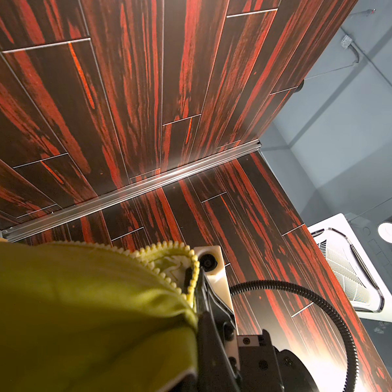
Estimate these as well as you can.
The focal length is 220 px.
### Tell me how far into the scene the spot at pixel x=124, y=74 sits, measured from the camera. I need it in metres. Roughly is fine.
0.39m

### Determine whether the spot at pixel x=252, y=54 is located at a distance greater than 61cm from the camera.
no

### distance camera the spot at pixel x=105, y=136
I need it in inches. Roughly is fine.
20in

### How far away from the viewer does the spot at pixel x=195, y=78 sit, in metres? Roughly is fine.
0.47m

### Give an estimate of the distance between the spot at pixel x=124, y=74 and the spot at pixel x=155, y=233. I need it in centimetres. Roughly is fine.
49cm

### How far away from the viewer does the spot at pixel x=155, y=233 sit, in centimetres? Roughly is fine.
75cm

